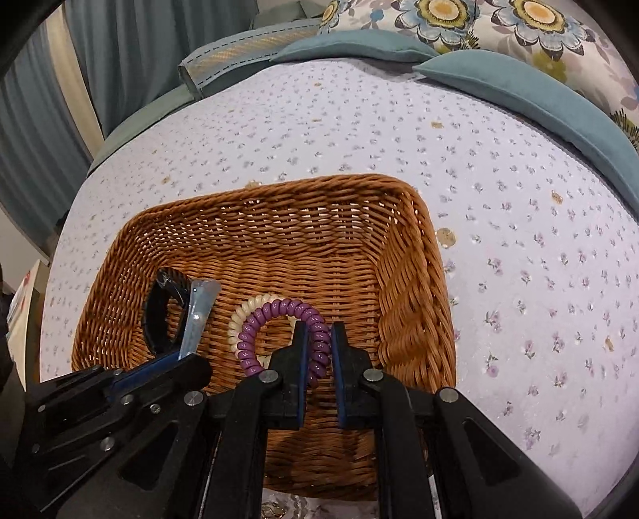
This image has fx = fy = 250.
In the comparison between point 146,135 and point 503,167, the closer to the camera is point 503,167.
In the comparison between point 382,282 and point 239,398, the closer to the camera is point 239,398.
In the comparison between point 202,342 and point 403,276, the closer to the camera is point 403,276.
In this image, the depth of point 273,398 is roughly 70 mm.
